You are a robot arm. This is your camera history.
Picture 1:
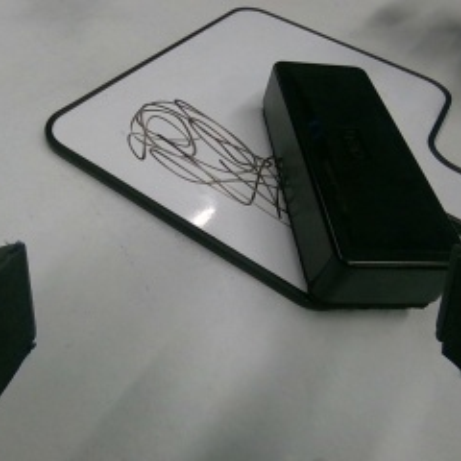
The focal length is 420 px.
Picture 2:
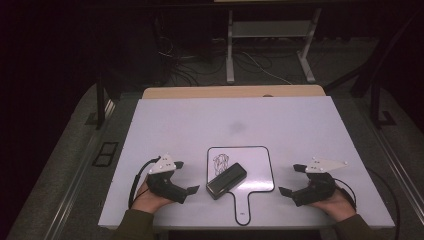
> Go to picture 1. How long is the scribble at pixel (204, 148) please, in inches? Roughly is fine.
3
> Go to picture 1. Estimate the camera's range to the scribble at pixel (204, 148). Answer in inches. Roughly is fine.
8
